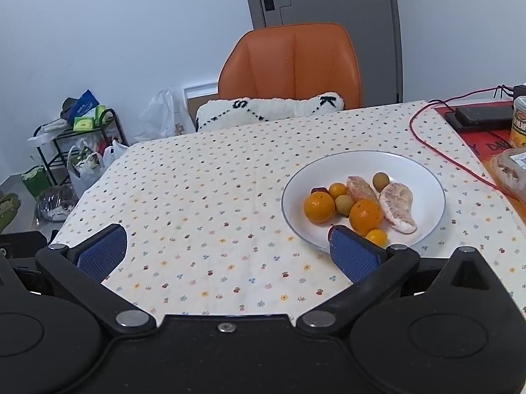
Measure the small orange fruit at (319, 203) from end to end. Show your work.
Physical size ≈ 3.9 cm
Opposite edges: (319, 191), (319, 223)
Apparent size = 223 - 191 = 32 px
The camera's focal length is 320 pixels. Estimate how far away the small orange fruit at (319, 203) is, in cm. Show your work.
Depth = focal length × physical size / apparent size = 320 × 3.9 / 32 = 39.0 cm
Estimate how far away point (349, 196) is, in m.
0.375
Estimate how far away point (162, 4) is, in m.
1.705
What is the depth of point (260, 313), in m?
0.291
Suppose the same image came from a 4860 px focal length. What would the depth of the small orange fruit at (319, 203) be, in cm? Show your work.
Depth = focal length × physical size / apparent size = 4860 × 3.9 / 32 = 592.3 cm
